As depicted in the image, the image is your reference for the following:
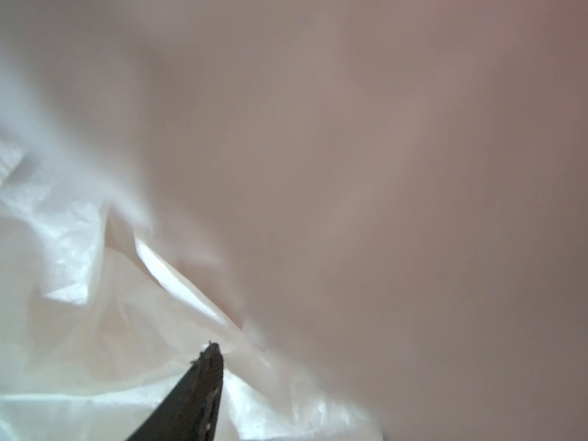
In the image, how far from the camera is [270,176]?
129 mm

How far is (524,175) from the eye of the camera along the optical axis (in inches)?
4.66

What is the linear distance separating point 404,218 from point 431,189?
0.062 feet

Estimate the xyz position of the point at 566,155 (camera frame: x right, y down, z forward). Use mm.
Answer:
(131, -29, 115)

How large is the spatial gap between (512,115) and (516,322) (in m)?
0.10

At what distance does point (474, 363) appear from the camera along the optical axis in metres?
0.14

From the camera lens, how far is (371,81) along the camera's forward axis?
116mm

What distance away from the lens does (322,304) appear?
139mm

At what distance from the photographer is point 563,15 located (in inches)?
4.15

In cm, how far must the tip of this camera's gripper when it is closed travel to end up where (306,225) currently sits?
5.9

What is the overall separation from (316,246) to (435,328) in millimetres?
79

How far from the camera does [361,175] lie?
12.5 centimetres

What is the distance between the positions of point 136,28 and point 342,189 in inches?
4.97

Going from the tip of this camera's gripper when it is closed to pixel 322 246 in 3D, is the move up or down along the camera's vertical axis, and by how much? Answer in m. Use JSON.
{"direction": "up", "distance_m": 0.035}

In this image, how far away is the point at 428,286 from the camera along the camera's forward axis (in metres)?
0.13

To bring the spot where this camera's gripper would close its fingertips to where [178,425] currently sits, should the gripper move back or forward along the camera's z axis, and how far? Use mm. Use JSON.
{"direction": "back", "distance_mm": 33}

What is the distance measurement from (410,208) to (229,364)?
119 millimetres

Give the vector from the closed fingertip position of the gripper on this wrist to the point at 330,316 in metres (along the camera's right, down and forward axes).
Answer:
(0.020, 0.003, 0.044)

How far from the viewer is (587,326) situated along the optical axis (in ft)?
0.42

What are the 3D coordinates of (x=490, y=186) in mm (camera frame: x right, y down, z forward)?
(98, -16, 121)

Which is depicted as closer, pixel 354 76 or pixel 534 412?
pixel 354 76

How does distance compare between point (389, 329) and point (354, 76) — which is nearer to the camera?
point (354, 76)

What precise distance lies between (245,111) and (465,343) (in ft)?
0.55

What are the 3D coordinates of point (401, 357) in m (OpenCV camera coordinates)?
(0.061, 0.073, 0.141)
